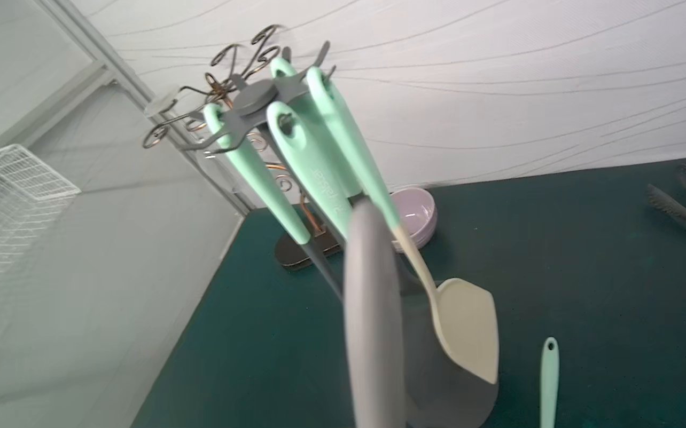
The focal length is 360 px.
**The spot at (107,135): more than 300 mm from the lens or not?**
yep

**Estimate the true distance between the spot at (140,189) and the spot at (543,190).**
~783 mm

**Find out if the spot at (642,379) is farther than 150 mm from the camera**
yep

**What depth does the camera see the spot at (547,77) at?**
~511 mm

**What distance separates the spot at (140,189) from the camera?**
~798 mm

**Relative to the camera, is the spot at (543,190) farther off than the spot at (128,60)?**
nope

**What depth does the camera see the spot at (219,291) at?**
~812 mm

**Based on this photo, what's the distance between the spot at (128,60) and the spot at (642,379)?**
~982 mm

